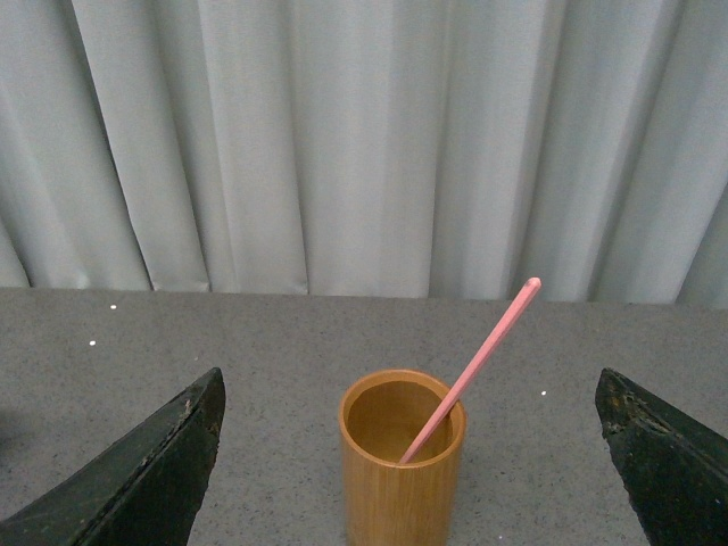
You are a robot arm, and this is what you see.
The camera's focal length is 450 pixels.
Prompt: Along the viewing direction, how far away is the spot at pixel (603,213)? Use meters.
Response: Somewhere near 0.585 meters.

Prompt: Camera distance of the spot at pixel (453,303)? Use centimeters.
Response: Its depth is about 62.7 centimeters.

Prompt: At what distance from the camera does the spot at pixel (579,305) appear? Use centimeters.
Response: Roughly 62.4 centimeters.

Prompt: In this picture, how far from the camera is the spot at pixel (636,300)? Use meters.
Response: Maybe 0.664 meters.

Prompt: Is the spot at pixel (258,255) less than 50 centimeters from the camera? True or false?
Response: false

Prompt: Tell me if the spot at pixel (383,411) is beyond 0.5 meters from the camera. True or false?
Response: false

